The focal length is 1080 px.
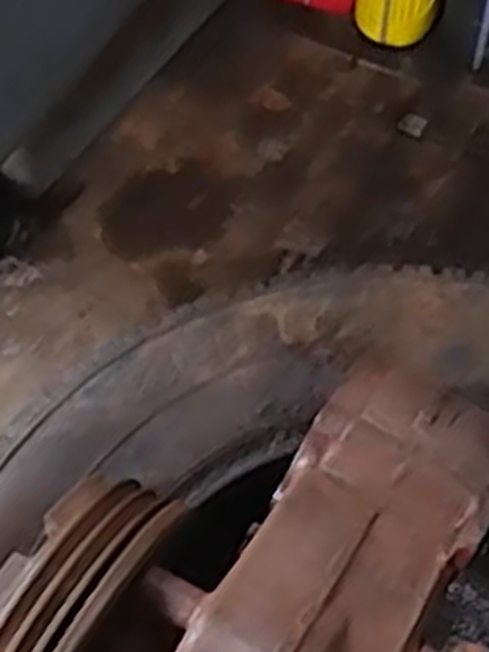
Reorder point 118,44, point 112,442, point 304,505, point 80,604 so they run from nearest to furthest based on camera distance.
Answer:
point 80,604, point 304,505, point 112,442, point 118,44

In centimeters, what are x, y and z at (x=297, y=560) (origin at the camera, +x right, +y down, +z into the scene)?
(3.1, 13.7, 62.0)

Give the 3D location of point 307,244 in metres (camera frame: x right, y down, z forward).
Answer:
(0.065, -0.082, 1.128)

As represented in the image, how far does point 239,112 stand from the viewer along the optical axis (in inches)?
48.50

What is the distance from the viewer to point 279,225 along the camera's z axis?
3.756 ft

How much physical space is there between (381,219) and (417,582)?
0.564 m

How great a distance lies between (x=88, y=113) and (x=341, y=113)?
10.77 inches

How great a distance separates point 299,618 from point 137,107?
77.7 centimetres

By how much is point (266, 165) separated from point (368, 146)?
4.38 inches

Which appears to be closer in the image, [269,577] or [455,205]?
[269,577]

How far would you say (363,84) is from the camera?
123.9 centimetres

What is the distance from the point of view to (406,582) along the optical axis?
25.08 inches

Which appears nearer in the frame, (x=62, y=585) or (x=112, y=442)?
(x=62, y=585)

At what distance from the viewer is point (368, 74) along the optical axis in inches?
49.17

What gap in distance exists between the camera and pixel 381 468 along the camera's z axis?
0.682 metres

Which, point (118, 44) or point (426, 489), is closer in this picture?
point (426, 489)

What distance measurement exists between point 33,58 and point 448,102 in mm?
470

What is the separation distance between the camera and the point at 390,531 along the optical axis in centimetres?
66.3

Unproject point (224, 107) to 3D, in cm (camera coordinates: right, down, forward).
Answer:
(-2.2, -23.9, 123.6)

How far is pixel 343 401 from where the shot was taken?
0.699 metres

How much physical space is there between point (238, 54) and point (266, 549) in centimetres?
78.7

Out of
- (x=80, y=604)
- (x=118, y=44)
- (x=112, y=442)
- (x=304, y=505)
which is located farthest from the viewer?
(x=118, y=44)

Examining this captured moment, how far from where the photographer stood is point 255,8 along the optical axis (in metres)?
1.304
